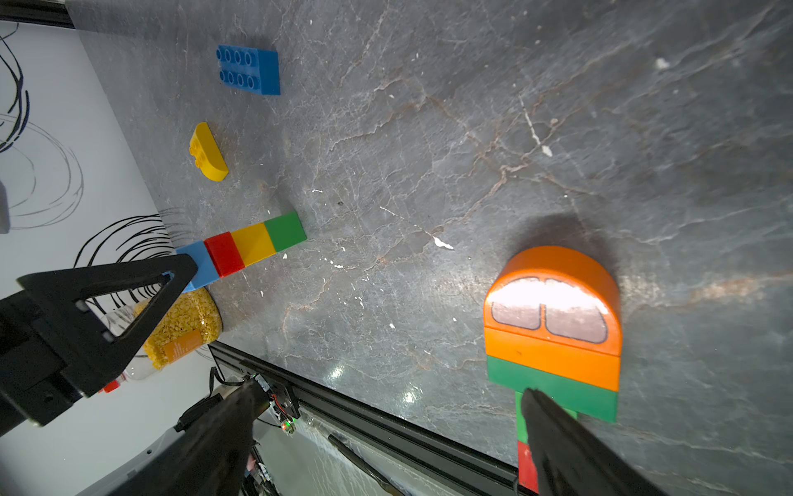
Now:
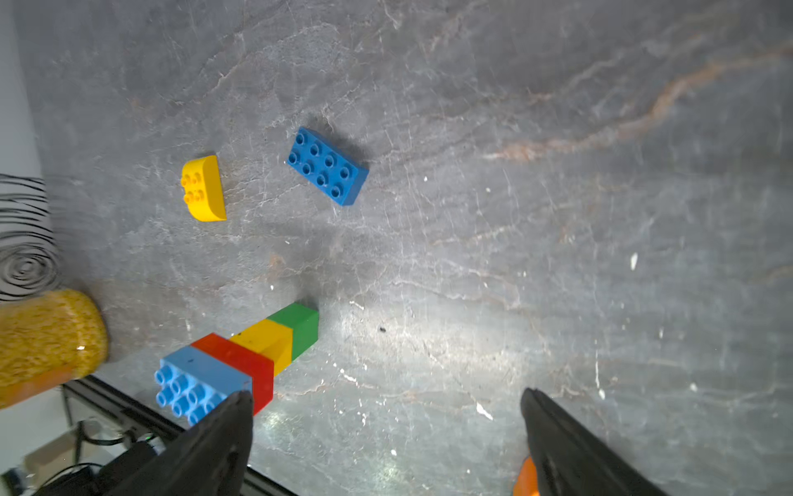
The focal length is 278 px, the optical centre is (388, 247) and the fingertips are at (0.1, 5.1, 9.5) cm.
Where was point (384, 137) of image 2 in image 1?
[273, 9]
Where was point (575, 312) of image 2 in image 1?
[479, 63]
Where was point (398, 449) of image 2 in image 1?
[394, 320]
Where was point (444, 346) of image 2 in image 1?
[386, 189]
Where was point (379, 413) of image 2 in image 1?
[368, 290]
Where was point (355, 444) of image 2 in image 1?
[364, 329]
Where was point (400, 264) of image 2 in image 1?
[327, 127]
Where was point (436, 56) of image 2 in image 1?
out of view
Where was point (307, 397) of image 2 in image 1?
[321, 300]
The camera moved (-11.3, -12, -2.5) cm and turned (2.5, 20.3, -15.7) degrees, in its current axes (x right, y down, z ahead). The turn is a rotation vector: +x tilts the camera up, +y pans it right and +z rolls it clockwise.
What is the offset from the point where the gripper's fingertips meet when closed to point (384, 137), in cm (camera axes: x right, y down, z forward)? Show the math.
In image 1: (273, 9)
Lens distortion: small
Corrected for the turn = (273, 9) rotated by (-2.5, -20.3, 15.7) degrees = (229, -52)
Disparity in y = -52 - 137 = -189 px
Pixels from centre = -52 - 247 = -299 px
Depth = (focal length × move down - pixels from centre × move ahead) / disparity = (278 × (-12) - (-299) × (-2.5)) / (-189) = (-3336 - 747.5) / (-189) = -4083.5 / (-189) = 21.6 cm
Right of the camera ≈ -0.3 cm
Down from the camera ≈ -8.0 cm
Offset = (right, down, depth) - fingertips = (-0.3, -8.0, 21.6) - (0.1, 5.1, 9.5) = (-0.4, -13.1, 12.1) cm
Between the fingers? no
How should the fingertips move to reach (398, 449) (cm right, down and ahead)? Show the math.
In image 1: (394, 320)
Lens distortion: small
Corrected for the turn = (394, 320) rotated by (-2.5, -20.3, 15.7) degrees = (268, 323)
Disparity in x = 268 - 398 = -130 px
Pixels from centre = 268 - 388 = -120 px
Depth = (focal length × move right - pixels from centre × move ahead) / disparity = (278 × (-11.3) - (-120) × (-2.5)) / (-130) = (-3141.4 - 300) / (-130) = -3441.4 / (-130) = 26.5 cm
Right of the camera ≈ 1.0 cm
Down from the camera ≈ 17.9 cm
Offset = (right, down, depth) - fingertips = (1.0, 17.9, 26.5) - (0.1, 5.1, 9.5) = (0.9, 12.8, 17.0) cm
Between the fingers? no
